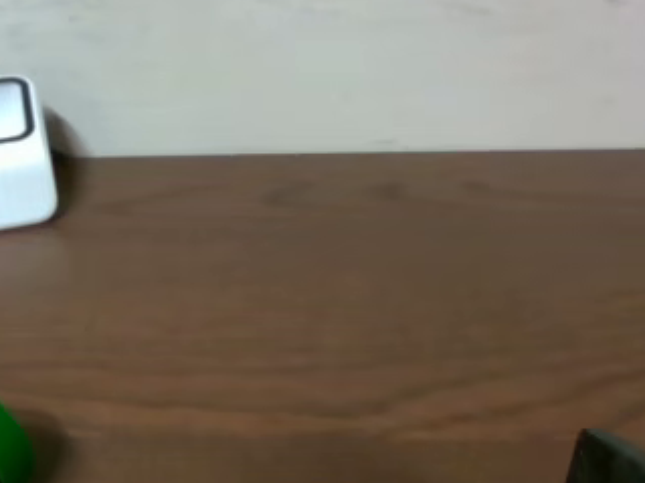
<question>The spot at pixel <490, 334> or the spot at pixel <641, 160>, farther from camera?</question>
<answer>the spot at pixel <641, 160></answer>
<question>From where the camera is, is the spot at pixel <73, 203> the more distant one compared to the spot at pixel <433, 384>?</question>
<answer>Yes</answer>
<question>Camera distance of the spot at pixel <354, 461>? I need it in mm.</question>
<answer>Close to 302 millimetres.</answer>
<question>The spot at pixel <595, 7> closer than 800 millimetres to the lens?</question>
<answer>Yes</answer>
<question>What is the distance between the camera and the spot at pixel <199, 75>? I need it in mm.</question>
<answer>562 millimetres, roughly.</answer>
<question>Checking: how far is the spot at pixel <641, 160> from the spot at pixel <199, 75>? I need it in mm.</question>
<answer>My estimate is 384 millimetres.</answer>
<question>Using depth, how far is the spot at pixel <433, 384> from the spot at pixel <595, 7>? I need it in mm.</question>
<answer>The distance is about 370 millimetres.</answer>
